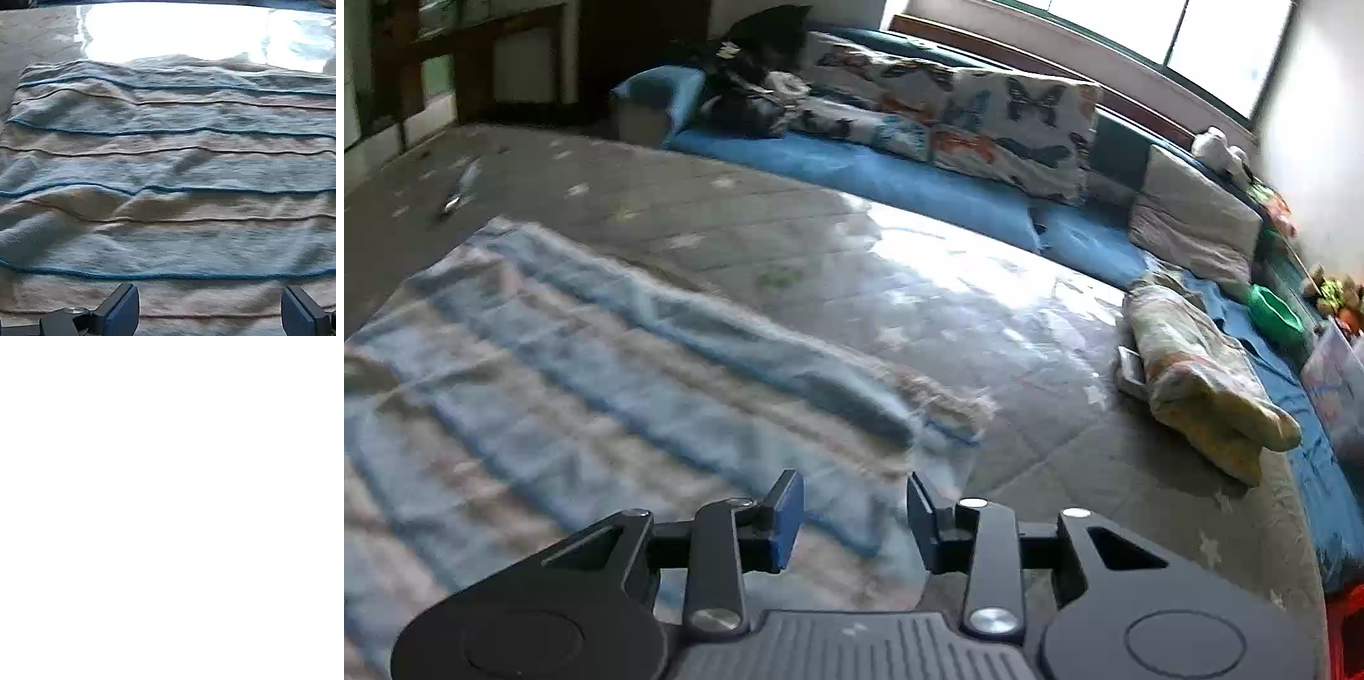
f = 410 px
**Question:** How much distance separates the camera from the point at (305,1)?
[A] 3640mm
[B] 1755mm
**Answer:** B

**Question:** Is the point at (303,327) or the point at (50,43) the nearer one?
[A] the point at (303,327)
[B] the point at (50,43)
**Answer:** A

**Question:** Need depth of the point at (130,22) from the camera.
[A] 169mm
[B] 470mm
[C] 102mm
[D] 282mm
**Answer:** B

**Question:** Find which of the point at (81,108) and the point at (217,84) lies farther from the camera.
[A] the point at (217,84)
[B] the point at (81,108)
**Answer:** A

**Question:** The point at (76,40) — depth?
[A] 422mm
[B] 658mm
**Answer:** A

